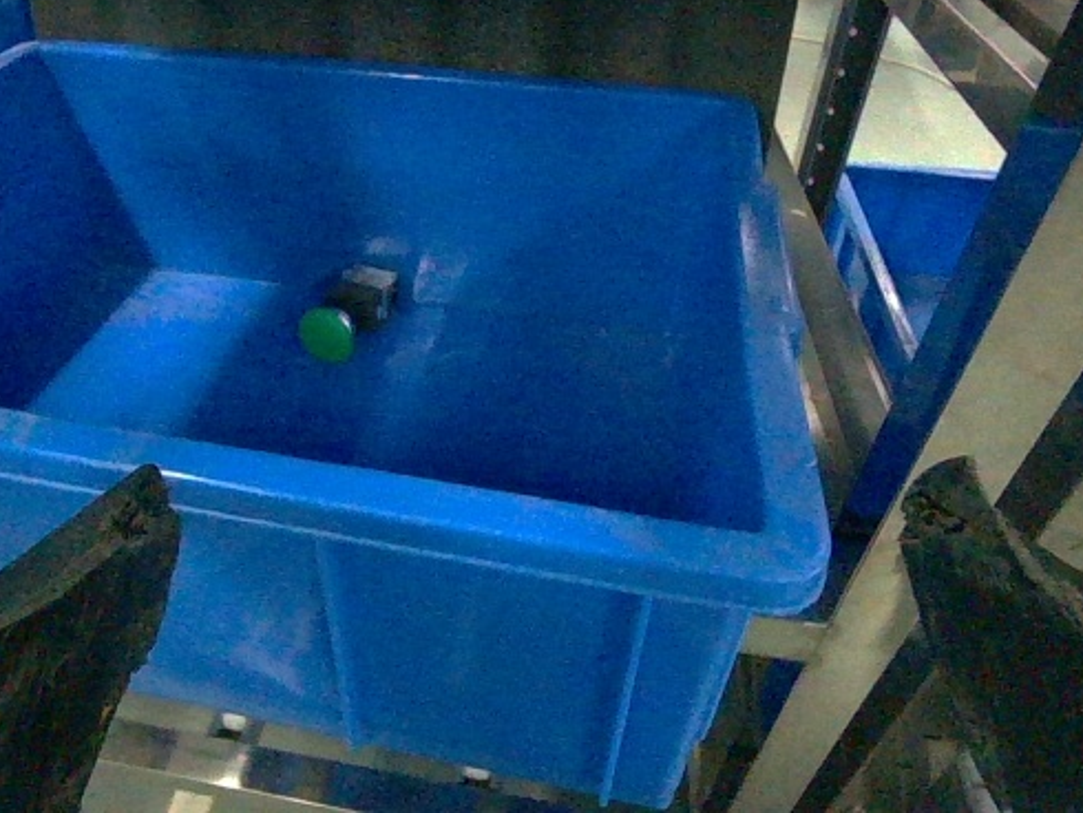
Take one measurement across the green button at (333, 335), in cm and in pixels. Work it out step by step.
Real span ≈ 3.6 cm
Endpoints: (299, 335), (354, 335)
Apparent span = 354 − 299 = 55 px
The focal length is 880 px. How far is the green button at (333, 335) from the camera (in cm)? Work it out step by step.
Distance from the camera = focal length × real span / apparent span = 880 × 3.6 / 55 = 57.6 cm
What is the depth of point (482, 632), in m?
0.284
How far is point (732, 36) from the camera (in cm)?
49.7
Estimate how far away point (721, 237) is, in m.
0.433
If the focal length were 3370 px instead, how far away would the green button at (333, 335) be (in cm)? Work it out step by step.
Distance from the camera = focal length × real span / apparent span = 3370 × 3.6 / 55 = 220.6 cm
